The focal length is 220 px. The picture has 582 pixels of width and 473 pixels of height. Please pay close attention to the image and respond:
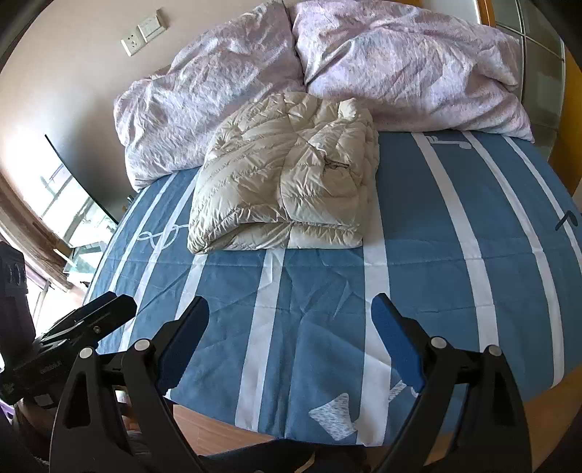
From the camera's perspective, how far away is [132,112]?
1.601ft

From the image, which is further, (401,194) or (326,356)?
(401,194)

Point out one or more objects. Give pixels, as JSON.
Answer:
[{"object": "window", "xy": [66, 204]}]

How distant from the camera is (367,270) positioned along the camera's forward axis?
0.287m

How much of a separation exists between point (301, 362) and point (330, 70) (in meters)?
0.523

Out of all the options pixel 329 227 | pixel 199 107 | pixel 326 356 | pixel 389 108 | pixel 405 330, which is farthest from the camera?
pixel 199 107

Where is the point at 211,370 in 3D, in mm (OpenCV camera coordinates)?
(-111, 189, 265)

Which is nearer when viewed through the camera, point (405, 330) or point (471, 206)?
point (405, 330)

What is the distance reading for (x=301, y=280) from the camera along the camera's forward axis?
1.003 feet

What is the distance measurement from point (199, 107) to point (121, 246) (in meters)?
0.421

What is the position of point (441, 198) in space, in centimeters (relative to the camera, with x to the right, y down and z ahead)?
(24.5, -6.3, 30.1)

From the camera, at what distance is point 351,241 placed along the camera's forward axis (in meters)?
0.284

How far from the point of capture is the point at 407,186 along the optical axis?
1.095 feet

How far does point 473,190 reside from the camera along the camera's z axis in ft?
0.930

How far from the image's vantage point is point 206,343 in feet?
0.950

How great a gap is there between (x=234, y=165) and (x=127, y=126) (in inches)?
20.80

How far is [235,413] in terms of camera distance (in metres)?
0.217

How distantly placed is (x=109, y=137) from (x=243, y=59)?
677 mm
